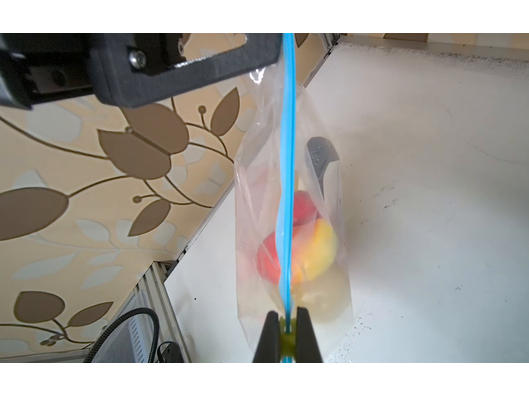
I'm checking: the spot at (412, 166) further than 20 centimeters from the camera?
Yes
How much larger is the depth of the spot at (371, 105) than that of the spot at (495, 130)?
12.9 centimeters
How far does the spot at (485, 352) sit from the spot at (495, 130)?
26.5 centimeters
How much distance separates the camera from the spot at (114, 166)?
45.5 centimeters
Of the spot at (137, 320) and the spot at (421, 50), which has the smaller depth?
The spot at (421, 50)
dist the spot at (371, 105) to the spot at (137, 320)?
70.0 centimeters
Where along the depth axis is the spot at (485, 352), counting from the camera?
20.7 centimeters
